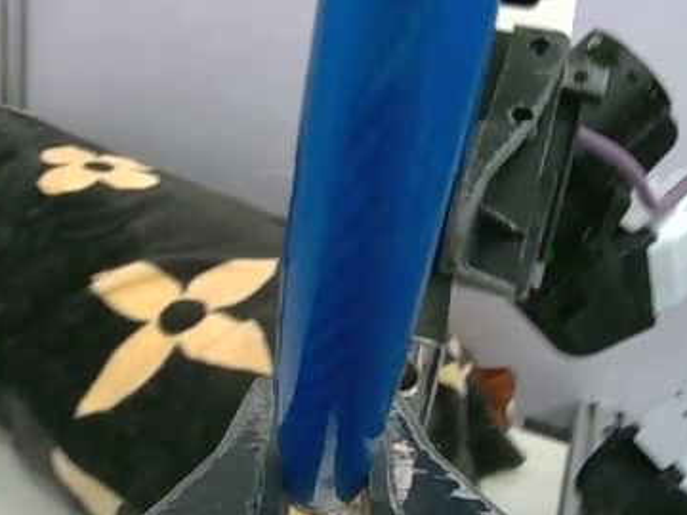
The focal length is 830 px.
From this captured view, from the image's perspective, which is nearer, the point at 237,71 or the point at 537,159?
the point at 537,159

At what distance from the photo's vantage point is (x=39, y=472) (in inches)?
25.71

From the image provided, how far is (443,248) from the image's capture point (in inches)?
10.59

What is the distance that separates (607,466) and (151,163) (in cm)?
62.3

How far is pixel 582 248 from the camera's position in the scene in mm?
407

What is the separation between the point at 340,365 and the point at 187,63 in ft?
2.821

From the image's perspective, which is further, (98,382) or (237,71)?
(237,71)

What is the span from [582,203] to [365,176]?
34.6 cm

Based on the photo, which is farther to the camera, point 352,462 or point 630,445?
point 630,445

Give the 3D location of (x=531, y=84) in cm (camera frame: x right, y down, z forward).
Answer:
(6.8, -6.2, 30.2)

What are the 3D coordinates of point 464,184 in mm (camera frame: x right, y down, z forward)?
(39, -24, 271)

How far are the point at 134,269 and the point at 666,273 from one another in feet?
1.184

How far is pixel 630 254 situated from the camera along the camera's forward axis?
41.5 centimetres

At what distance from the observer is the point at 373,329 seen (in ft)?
0.297

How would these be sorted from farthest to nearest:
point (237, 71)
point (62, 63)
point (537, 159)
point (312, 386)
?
point (62, 63)
point (237, 71)
point (537, 159)
point (312, 386)

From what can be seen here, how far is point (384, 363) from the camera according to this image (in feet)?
0.309

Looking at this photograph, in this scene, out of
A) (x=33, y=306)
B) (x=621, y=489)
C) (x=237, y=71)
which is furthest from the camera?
(x=237, y=71)

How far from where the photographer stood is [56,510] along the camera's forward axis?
2.032ft

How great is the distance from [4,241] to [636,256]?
448 mm

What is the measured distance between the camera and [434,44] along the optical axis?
0.238ft

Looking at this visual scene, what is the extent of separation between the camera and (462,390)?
2.403 feet

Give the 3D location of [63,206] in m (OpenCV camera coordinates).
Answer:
(-0.216, -0.039, 0.637)

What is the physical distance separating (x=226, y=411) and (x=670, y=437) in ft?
0.967
